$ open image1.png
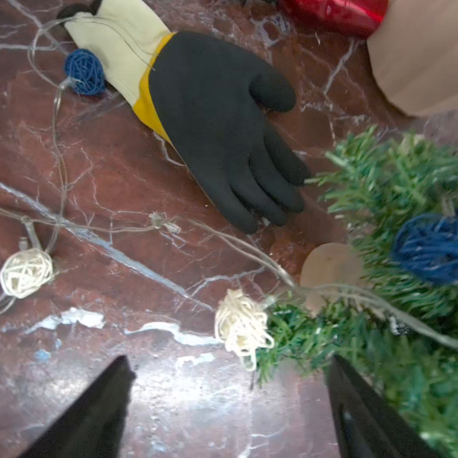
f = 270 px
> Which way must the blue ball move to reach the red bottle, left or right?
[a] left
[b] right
[b] right
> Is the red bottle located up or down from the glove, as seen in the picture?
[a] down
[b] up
[b] up
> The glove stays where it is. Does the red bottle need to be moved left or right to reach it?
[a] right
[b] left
[b] left
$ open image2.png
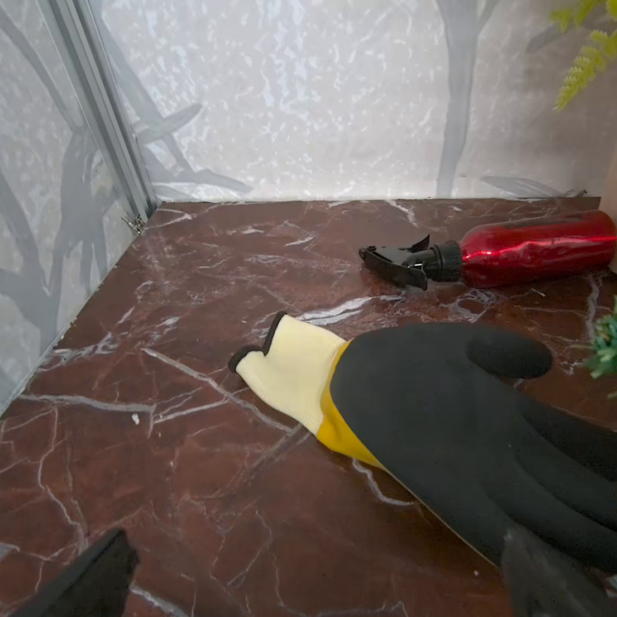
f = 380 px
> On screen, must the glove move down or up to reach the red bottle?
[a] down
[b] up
[b] up
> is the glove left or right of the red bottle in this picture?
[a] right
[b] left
[b] left
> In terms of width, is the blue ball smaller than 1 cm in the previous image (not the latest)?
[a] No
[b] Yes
[a] No
